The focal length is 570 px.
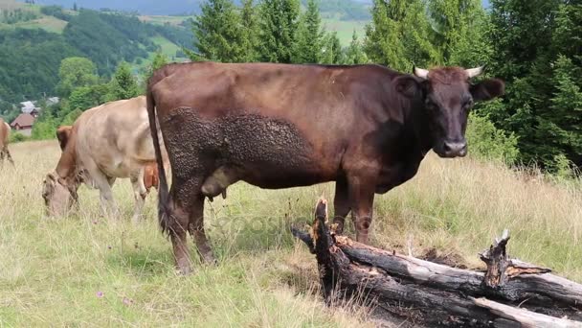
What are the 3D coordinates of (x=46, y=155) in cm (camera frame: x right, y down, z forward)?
(-876, -29, 2028)

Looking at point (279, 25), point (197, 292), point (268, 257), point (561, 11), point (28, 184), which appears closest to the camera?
point (197, 292)

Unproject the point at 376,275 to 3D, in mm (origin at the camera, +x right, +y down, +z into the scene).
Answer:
(694, 904, 4590)

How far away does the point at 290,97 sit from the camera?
17.5ft

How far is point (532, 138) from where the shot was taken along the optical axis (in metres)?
16.5

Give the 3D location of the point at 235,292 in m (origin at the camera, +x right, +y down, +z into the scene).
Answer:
(-0.46, 1.08, 4.77)

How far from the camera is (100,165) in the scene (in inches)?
347

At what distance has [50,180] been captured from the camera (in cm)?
882

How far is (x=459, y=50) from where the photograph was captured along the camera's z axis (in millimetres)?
22219

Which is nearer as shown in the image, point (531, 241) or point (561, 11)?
point (531, 241)

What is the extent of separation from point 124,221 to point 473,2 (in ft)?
77.3

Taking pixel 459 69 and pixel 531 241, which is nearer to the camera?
pixel 459 69

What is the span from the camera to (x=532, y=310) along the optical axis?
421 centimetres

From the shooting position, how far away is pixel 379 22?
103 feet

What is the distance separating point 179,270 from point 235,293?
825mm

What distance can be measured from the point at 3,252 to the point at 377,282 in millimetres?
3870

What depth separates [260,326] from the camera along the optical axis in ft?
13.4

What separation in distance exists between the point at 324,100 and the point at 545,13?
583 inches

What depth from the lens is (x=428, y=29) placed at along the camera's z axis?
27.7m

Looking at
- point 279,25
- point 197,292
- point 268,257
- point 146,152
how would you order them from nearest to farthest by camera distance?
point 197,292
point 268,257
point 146,152
point 279,25

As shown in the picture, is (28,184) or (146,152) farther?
(28,184)

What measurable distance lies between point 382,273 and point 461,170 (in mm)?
4578

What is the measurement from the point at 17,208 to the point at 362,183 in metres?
5.46
